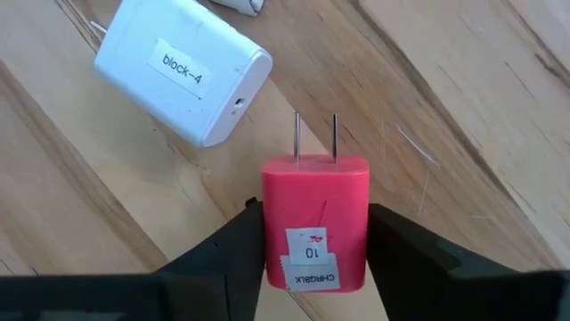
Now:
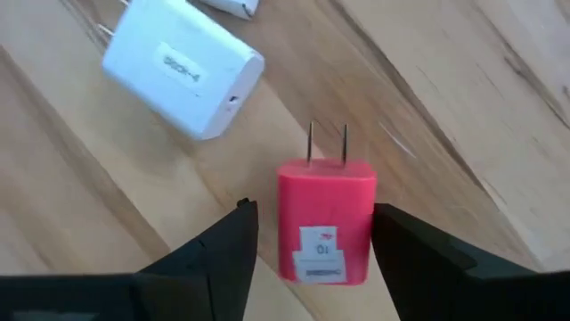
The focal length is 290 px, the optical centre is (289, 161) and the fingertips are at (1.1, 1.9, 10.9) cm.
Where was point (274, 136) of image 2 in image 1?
[282, 141]
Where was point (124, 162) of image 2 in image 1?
[121, 171]
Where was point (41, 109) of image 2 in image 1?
[33, 115]
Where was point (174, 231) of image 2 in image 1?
[173, 242]
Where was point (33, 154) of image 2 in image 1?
[26, 164]
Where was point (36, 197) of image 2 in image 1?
[30, 210]
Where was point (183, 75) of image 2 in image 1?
[184, 76]
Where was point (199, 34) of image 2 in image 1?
[200, 29]
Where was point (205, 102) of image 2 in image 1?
[208, 105]
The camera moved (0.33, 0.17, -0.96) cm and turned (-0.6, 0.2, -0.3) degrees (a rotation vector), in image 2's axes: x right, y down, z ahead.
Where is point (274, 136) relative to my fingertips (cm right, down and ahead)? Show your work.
Same point in image 1: (282, 141)
Lens distortion: small
Corrected for the turn = (282, 141) rotated by (0.6, -0.2, 0.3) degrees = (281, 138)
Shift in x = 281 - 274 = 7 px, too small to triangulate
Estimated depth ~ 12.4 cm
Right of the camera = (x - centre x) * depth / focal length = (274 - 289) * 12.4 / 290 = -0.6 cm
Down from the camera = (y - centre y) * depth / focal length = (136 - 161) * 12.4 / 290 = -1.1 cm
From the fingertips = (right, down, depth) - fingertips = (-0.6, -1.1, 12.4) - (1.1, 1.9, 10.9) = (-1.7, -3.0, 1.5) cm
If I closed now, would that point be between the fingertips? no
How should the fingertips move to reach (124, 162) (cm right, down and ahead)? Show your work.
Same point in image 1: (121, 171)
Lens distortion: small
Corrected for the turn = (121, 171) rotated by (0.6, -0.2, 0.3) degrees = (120, 167)
Shift in y = 167 - 162 = 5 px, too small to triangulate
Estimated depth ~ 13.6 cm
Right of the camera = (x - centre x) * depth / focal length = (124 - 289) * 13.6 / 290 = -7.7 cm
Down from the camera = (y - centre y) * depth / focal length = (162 - 161) * 13.6 / 290 = 0.0 cm
From the fingertips = (right, down, depth) - fingertips = (-7.7, 0.0, 13.6) - (1.1, 1.9, 10.9) = (-8.8, -1.9, 2.7) cm
If I closed now, would that point be between the fingertips? no
